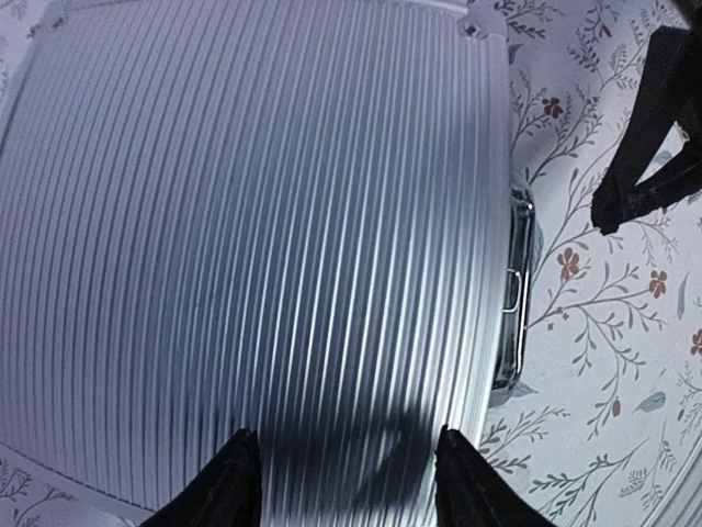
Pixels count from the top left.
<question>How far apart, point to point, are point x=479, y=358 and the closed silver briefcase seen at x=253, y=243 (m)?</question>
<answer>0.073</answer>
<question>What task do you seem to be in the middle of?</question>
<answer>Handling a closed case</answer>
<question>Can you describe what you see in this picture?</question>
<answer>I see a large silver ribbed case with a dark handle on its side lying on a pale floral-patterned surface, with black gripper fingers at the bottom edge and another black gripper-like part at the upper right.</answer>
<question>Along the viewing direction, how far away is point x=550, y=23 (m)?</question>
<answer>0.184</answer>
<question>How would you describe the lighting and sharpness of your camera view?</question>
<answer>Dim, bluish and slightly soft</answer>
